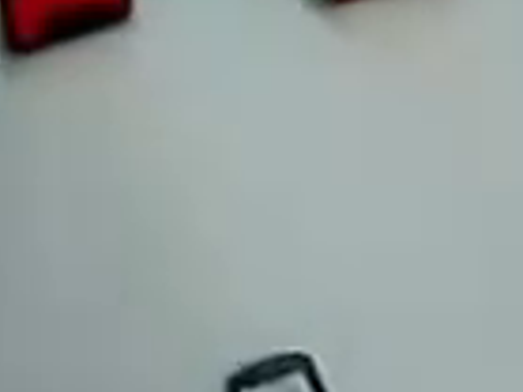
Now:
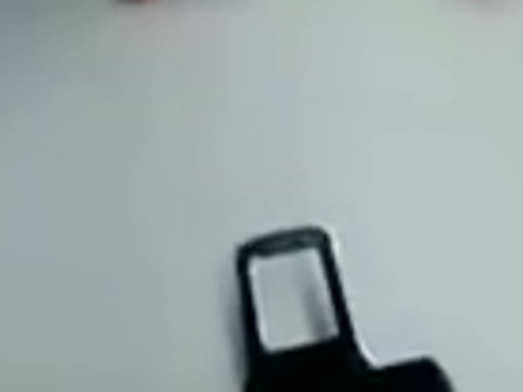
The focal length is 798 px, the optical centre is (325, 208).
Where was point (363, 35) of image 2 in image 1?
[246, 62]
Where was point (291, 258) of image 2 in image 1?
moved
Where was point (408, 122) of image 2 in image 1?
[299, 136]
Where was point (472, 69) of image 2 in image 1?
[349, 80]
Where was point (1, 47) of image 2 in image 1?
out of view
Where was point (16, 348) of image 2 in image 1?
out of view
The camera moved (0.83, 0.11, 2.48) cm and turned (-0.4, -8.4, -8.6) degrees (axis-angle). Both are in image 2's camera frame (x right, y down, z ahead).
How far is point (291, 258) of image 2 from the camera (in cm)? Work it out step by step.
In image 1: it moved, so can't triangulate
Depth by eye ≈ 17.9 cm
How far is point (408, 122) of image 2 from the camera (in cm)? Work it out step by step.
In image 1: (299, 136)
Lens distortion: small
Corrected for the turn = (299, 136) rotated by (0.4, 8.4, 8.6) degrees = (428, 136)
Parallax in x = 428 - 408 = 20 px
Pixels from centre = 428 - 325 = 103 px
Depth = (focal length × move right - pixels from centre × move ahead) / parallax = (798 × 0.83 - 103 × 2.48) / 20 = (662.34 - 255.44) / 20 = 406.9 / 20 = 20.3 cm
